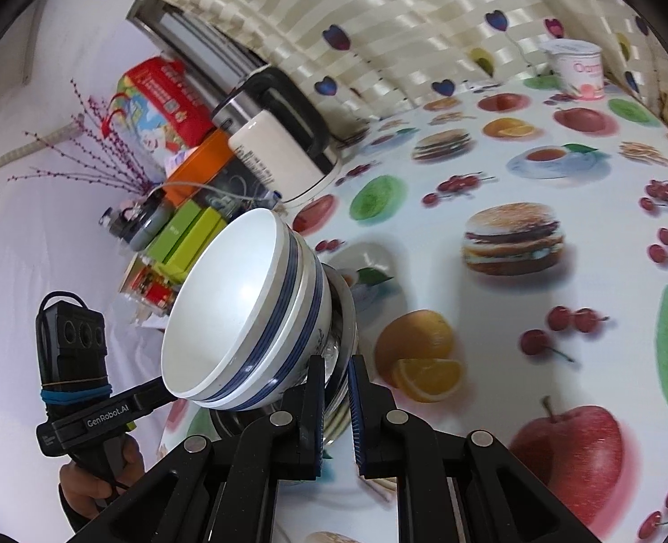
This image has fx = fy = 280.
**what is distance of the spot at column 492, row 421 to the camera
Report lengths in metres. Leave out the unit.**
0.128

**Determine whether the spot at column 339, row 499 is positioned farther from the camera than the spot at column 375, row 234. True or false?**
false

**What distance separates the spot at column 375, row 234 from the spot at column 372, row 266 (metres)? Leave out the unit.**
0.048

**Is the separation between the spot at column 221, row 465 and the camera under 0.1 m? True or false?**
true

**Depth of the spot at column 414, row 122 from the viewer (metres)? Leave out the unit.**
0.451

